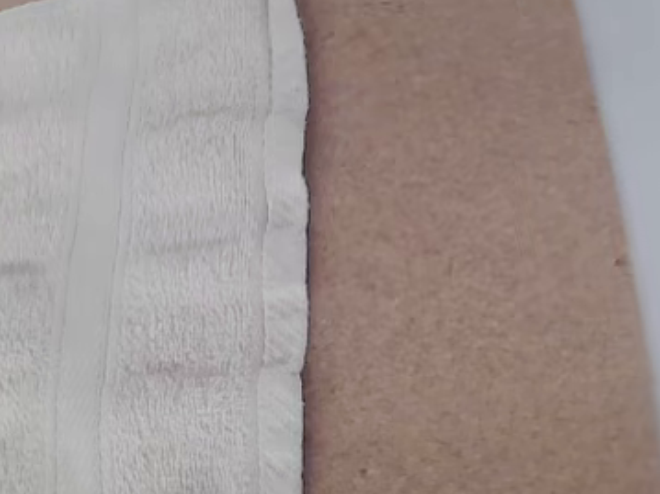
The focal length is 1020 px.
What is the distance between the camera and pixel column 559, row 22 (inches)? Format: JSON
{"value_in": 14}
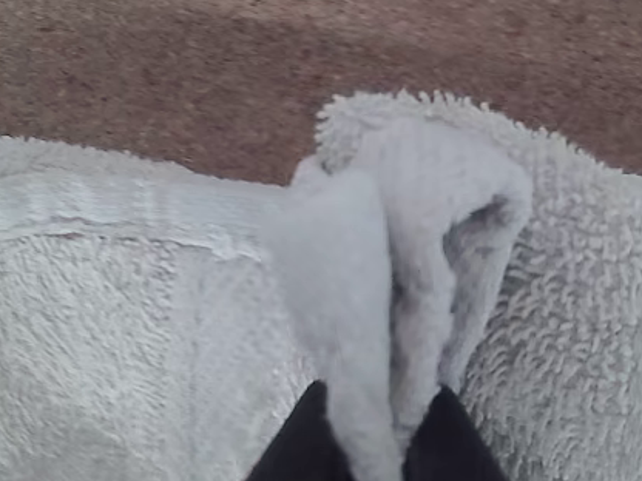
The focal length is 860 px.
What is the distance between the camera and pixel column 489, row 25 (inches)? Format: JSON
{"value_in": 6}
